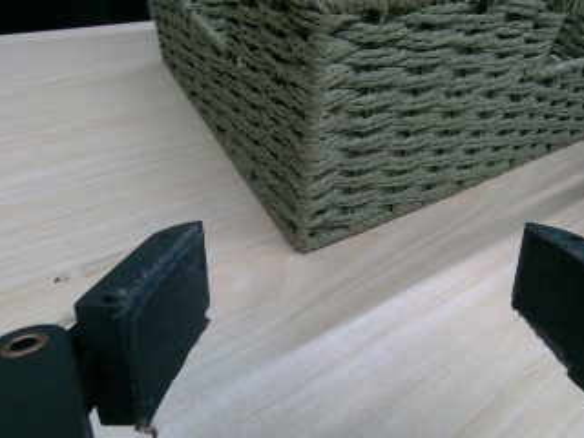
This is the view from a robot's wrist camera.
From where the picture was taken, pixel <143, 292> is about 3 inches away.
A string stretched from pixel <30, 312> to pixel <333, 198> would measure 6 inches.
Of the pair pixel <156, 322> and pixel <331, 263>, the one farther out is pixel <331, 263>.
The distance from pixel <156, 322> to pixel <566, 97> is 11 inches.
